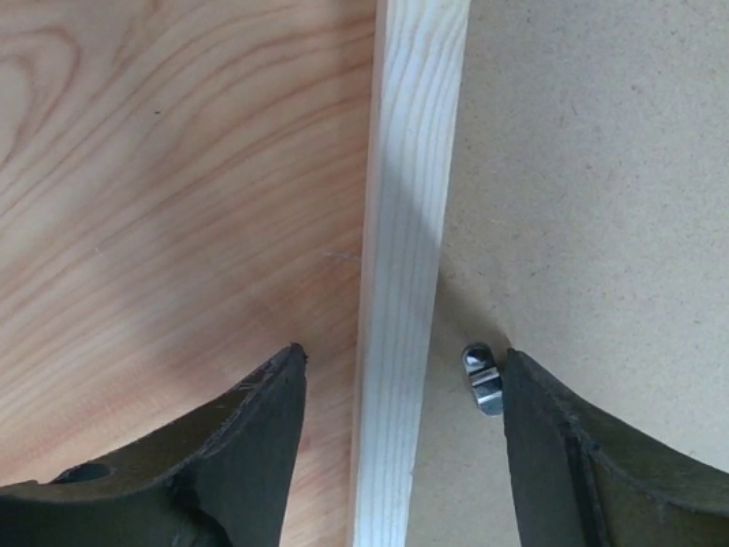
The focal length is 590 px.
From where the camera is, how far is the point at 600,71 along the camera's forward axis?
0.13 meters

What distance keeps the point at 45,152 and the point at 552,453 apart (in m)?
0.12

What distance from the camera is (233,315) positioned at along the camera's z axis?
0.15 metres

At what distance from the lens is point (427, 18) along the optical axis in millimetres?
114

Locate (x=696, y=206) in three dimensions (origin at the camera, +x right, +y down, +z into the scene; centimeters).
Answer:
(8.3, -1.7, 14.1)

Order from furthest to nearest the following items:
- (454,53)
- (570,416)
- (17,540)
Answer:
(454,53)
(570,416)
(17,540)

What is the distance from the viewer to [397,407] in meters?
0.15

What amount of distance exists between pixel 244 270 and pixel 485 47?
74 mm

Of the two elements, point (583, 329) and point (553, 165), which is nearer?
point (553, 165)

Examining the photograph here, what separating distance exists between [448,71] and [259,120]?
4.1cm

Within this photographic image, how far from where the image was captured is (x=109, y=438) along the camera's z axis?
16.3cm

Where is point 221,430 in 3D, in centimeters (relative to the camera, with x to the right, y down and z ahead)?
(-2.2, 2.4, 9.2)

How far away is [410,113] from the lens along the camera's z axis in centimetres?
12.1

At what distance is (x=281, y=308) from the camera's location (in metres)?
0.15

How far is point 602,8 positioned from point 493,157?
0.04 m

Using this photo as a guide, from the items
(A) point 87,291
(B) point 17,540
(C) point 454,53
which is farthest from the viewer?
(A) point 87,291

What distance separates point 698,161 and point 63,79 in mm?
141

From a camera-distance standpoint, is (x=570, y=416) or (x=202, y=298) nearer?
(x=570, y=416)

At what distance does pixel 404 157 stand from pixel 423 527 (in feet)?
0.40

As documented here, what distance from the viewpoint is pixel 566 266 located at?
14.7cm

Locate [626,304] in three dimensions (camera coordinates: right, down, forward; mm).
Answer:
(70, 8, 153)

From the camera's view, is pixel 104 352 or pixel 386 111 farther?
pixel 104 352

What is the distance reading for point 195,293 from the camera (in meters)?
0.14
